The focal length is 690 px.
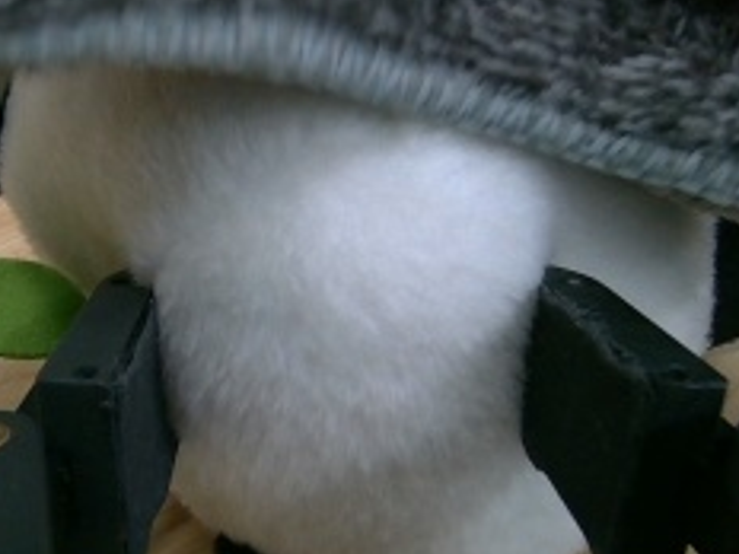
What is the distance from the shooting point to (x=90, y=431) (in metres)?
0.066

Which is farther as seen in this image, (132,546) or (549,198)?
(549,198)

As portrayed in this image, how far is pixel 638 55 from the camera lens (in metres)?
0.091

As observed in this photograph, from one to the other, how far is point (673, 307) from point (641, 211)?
15 mm

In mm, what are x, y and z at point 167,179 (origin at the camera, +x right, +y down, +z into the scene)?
(-24, -12, 81)

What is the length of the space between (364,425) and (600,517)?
27mm

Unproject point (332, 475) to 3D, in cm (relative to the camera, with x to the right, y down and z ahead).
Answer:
(-0.5, 2.4, 8.4)

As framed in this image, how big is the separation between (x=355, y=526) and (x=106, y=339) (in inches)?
1.57

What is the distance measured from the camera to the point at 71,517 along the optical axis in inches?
2.65

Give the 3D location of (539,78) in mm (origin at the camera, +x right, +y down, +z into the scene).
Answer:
(20, -24, 88)

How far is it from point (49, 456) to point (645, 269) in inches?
3.22

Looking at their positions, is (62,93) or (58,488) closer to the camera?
(58,488)

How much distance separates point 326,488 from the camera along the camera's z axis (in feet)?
0.278

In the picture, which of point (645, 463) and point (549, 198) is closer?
point (645, 463)

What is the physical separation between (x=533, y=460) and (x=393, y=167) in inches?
1.59

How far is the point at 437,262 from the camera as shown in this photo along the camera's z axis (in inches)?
3.19

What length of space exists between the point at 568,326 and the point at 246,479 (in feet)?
0.141

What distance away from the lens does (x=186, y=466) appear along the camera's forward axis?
0.299ft

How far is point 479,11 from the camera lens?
8.3cm

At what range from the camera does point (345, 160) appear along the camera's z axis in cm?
7.9

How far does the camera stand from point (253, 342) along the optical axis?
0.265 ft
